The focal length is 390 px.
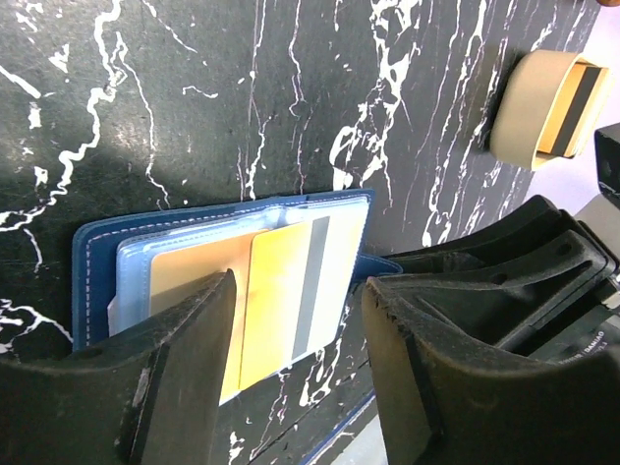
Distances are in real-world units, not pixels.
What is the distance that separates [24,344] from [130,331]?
4.7cm

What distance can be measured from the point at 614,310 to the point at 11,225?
240 millimetres

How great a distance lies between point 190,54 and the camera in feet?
0.377

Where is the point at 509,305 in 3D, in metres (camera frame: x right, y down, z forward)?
(0.108, 0.040, 0.210)

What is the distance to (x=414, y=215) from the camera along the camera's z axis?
0.978 ft

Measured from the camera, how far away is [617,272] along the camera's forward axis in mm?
190

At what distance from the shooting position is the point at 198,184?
13.5 cm

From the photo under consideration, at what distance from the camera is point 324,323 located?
0.740 feet

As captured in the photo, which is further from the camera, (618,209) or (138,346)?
(618,209)

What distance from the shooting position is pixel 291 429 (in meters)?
0.286

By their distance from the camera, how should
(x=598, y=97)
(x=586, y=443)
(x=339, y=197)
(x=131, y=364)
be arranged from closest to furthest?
(x=586, y=443)
(x=131, y=364)
(x=339, y=197)
(x=598, y=97)

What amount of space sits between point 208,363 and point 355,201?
122 millimetres

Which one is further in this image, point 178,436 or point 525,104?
point 525,104

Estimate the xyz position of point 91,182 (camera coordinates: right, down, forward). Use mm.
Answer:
(-62, -14, 107)

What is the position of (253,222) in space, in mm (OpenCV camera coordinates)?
(-23, -4, 154)

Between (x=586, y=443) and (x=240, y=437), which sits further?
(x=240, y=437)

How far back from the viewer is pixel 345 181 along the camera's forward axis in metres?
0.207

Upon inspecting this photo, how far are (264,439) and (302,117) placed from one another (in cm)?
21.2

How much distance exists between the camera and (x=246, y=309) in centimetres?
16.5

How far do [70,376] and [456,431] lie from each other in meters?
0.056

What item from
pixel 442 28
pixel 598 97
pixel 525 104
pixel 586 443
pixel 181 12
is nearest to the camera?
pixel 586 443

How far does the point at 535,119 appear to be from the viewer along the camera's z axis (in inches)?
12.69

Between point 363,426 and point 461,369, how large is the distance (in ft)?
1.348
